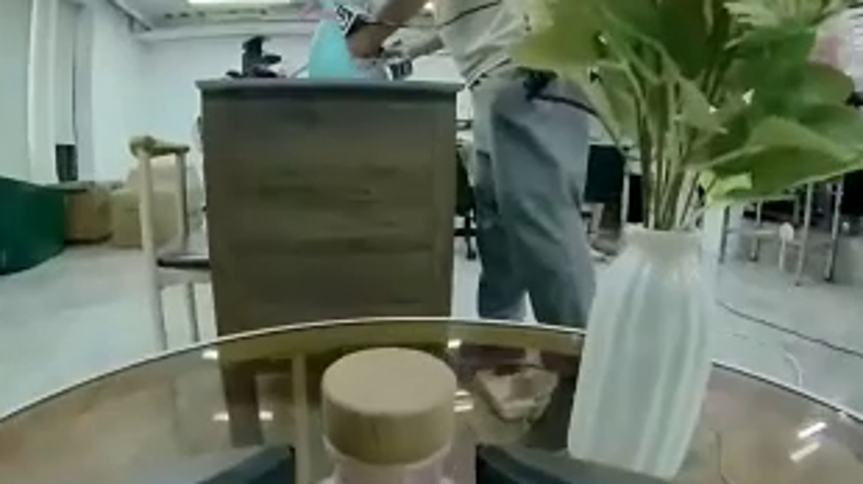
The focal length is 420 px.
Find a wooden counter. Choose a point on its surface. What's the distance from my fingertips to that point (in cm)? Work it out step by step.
Where the fingertips would meet: at (358, 433), depth: about 10.7 cm
Wooden counter: at (332, 204), depth: about 74.4 cm
Ahead = object depth - fingertip depth = 74.4 - 10.7 = 63.7 cm
Right of the fingertips: about -8.5 cm
Down from the fingertips: about -11.1 cm
Total distance = sqrt(ahead^2 + right^2 + down^2) = sqrt(63.7^2 + (-8.5)^2 + (-11.1)^2) = 65.2 cm
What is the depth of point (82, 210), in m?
3.037
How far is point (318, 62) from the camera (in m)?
0.731
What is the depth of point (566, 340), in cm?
35.5
